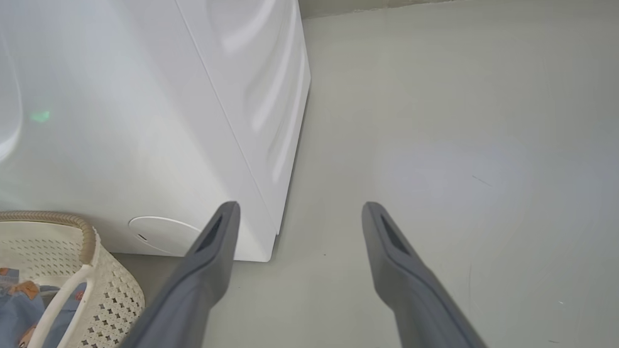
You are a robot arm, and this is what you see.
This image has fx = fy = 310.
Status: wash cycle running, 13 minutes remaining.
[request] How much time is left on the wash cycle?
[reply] 13 minutes
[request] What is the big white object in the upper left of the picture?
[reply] It looks like a washing machine.
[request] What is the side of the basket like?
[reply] It is covered in a pattern of small holes.
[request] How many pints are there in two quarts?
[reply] There are four pints in two quarts.
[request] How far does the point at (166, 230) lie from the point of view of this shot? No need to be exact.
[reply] The point at (166, 230) sits about 35 centimeters away.
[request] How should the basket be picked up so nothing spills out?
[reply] Hold it firmly by its handle or rim and keep it upright while lifting.
